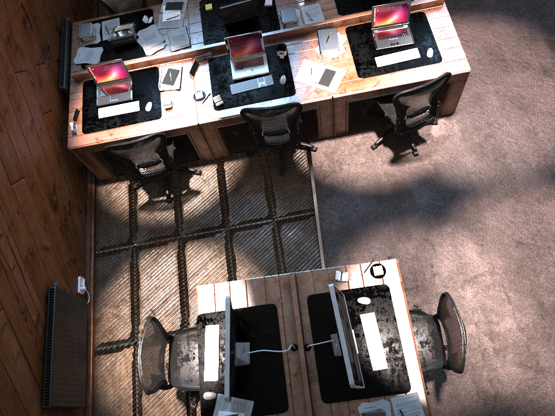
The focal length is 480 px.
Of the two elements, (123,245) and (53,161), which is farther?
(123,245)

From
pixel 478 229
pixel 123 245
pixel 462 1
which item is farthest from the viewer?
pixel 462 1

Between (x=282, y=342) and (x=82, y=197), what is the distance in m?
2.86

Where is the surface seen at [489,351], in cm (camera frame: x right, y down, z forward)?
(192, 130, 436)

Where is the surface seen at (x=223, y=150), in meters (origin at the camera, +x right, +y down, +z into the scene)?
(-0.61, -0.64, 5.37)

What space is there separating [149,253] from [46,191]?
3.92 feet

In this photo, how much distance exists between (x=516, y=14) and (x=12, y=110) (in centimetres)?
564

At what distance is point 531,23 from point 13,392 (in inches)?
255

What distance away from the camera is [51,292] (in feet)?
14.0

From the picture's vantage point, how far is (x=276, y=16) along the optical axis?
526 cm

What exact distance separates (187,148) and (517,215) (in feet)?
11.9

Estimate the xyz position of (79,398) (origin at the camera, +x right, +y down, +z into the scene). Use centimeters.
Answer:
(-177, 172, 432)

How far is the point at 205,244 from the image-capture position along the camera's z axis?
5116 millimetres

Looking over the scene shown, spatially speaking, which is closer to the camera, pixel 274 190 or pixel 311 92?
pixel 311 92

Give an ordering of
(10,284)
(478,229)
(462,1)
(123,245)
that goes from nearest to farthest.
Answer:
(10,284) < (478,229) < (123,245) < (462,1)

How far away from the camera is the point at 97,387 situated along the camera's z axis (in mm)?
4661

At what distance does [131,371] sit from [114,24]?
3810mm

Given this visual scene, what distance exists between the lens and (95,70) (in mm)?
4989

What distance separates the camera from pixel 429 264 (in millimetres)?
4730

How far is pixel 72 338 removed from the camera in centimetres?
437

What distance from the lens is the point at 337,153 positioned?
5.33 meters

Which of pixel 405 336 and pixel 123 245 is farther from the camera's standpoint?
pixel 123 245

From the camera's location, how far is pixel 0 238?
148 inches
